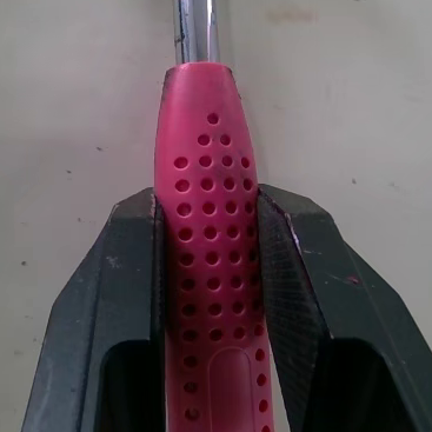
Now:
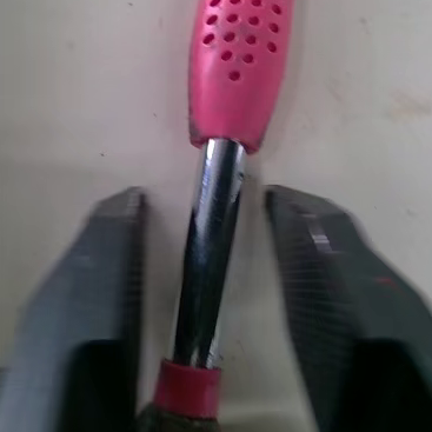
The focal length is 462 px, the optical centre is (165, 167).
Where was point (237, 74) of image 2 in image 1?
moved
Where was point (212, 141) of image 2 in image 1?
moved
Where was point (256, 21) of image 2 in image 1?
moved
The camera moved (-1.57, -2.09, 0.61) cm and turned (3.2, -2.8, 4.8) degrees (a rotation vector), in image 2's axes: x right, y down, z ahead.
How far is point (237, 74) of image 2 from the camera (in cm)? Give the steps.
Same point in image 1: it moved, so can't triangulate
Estimated depth ≈ 9.7 cm
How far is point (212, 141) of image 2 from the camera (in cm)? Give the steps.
Same point in image 1: it moved, so can't triangulate
Estimated depth ≈ 9.8 cm
